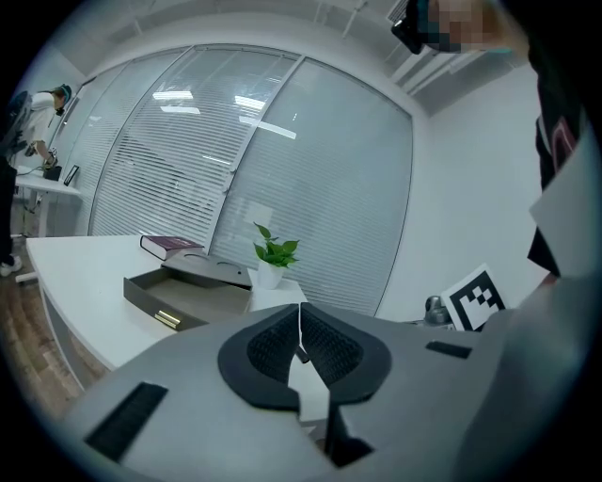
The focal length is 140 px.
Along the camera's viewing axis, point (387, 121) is 78.6 cm out.
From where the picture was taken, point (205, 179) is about 59.2 cm away.
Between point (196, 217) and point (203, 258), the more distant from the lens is point (196, 217).
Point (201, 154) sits 57.5 cm from the camera.
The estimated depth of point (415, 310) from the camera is 63.4 cm.
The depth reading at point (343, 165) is 72.9 cm.
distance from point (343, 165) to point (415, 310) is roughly 92.7 cm
